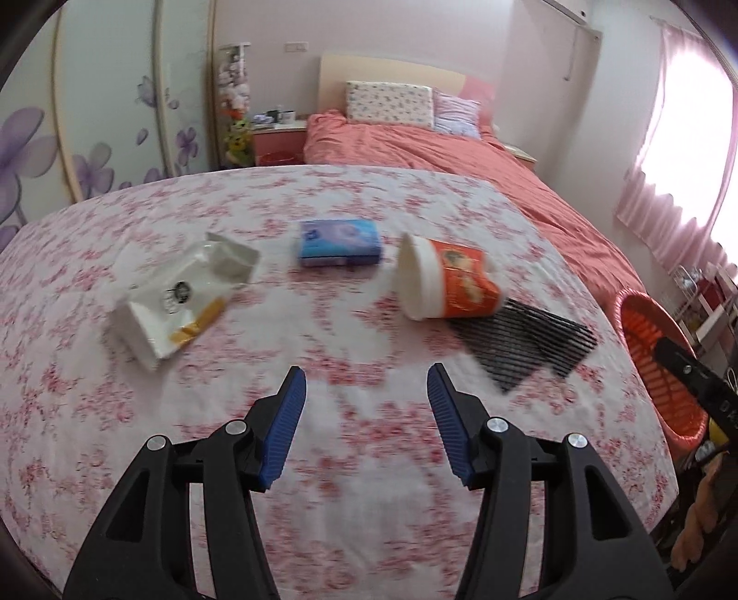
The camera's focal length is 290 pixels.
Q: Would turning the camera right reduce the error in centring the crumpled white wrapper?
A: No
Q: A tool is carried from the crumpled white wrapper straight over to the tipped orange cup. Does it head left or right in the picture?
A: Right
